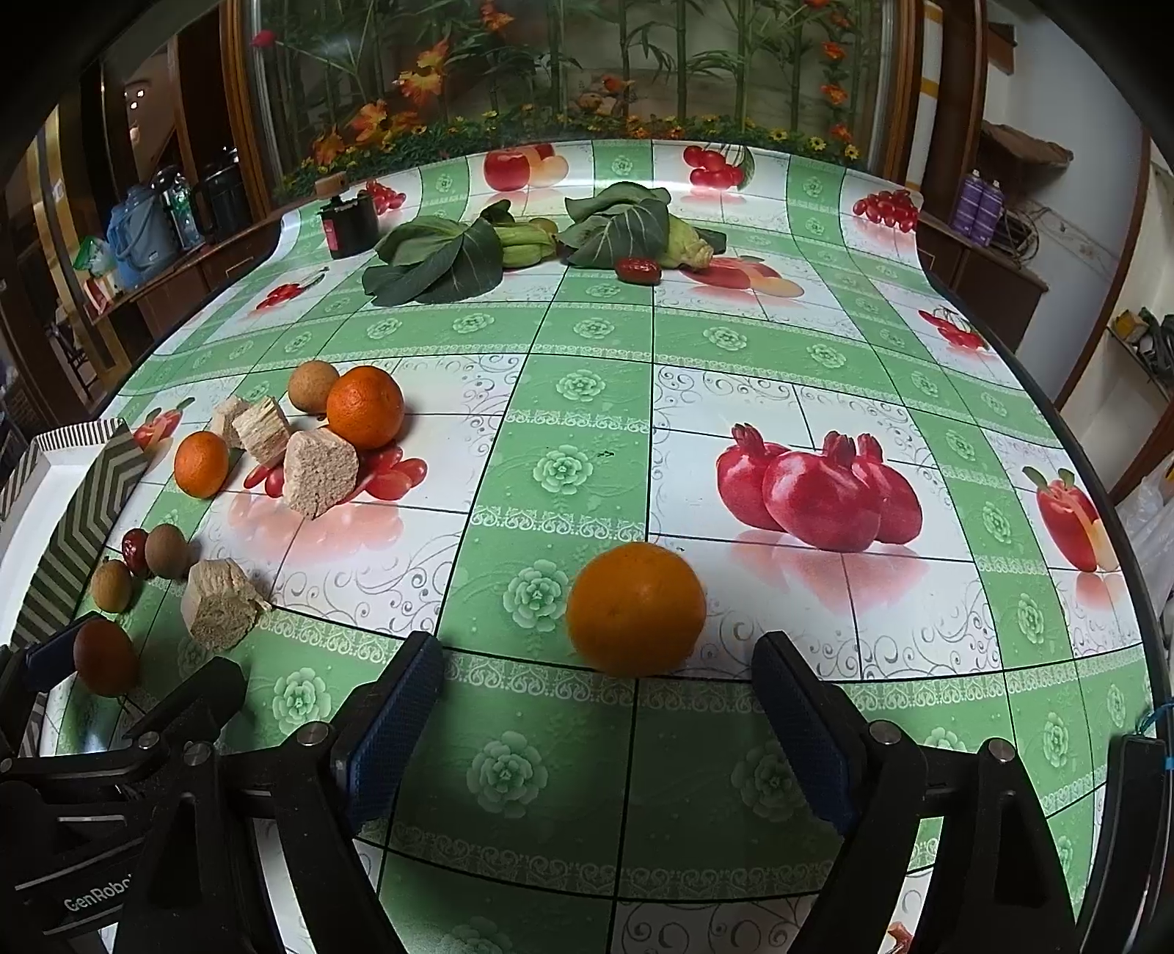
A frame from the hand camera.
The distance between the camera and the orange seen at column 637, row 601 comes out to 0.097 meters.
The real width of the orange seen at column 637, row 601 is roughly 0.032 meters.
